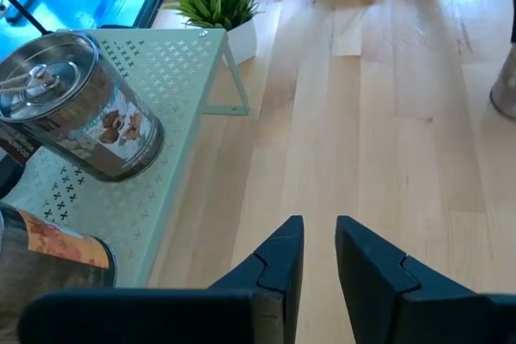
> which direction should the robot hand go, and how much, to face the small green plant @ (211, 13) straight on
4.5 inches left, then 4.6 inches up.
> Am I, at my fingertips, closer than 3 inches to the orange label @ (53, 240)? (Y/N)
N.
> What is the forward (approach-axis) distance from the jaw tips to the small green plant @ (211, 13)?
14.1 inches.
